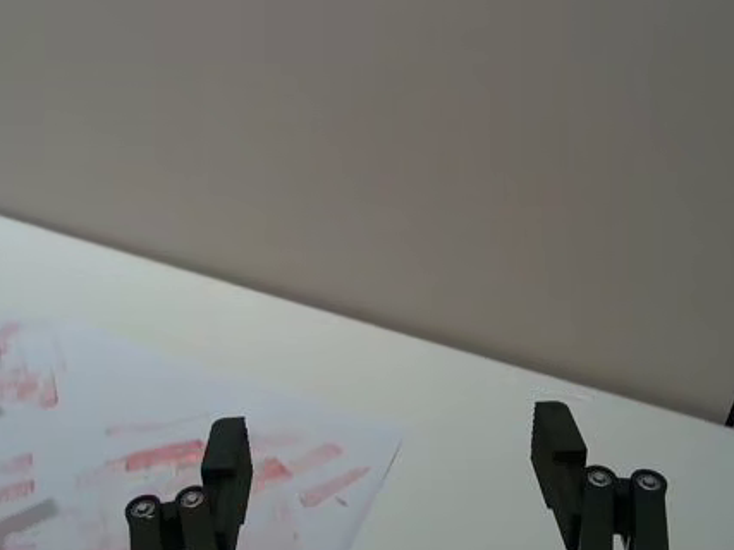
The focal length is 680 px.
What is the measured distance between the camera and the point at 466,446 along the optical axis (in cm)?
38.0

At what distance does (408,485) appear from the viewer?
35.4 centimetres

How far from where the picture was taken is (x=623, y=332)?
43.2 cm

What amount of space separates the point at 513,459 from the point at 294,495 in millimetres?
121

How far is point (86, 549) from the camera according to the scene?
311 millimetres

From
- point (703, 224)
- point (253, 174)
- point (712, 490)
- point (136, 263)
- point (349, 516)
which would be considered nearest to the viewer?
point (349, 516)

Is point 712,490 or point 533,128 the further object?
point 533,128

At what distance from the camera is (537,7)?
0.376 metres

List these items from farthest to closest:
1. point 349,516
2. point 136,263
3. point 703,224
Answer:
1. point 136,263
2. point 703,224
3. point 349,516

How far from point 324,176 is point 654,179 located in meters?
0.210

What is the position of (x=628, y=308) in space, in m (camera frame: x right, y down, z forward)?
(0.166, 0.021, 0.425)

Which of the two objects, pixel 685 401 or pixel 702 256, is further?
pixel 685 401

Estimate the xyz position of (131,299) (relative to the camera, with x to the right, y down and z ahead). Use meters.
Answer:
(-0.169, 0.018, 0.487)

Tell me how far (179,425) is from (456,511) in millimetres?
159

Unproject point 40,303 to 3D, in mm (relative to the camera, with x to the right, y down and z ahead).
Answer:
(-229, 20, 475)

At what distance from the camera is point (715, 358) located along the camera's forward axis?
0.419 m

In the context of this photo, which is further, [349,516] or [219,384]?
[219,384]

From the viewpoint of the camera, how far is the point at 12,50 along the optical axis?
20.31 inches

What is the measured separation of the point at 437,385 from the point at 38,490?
0.745 feet

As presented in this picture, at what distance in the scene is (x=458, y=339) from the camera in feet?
1.559

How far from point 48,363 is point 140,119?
18.9cm

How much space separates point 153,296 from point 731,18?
40.4 centimetres

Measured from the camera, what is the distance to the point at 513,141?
409 mm
